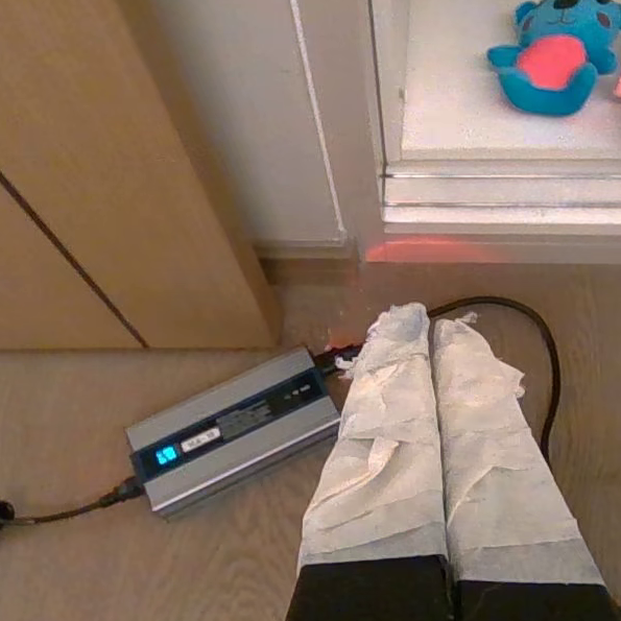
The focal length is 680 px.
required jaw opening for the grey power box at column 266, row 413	10 centimetres
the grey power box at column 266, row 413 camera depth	73 centimetres
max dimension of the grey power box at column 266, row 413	22 centimetres
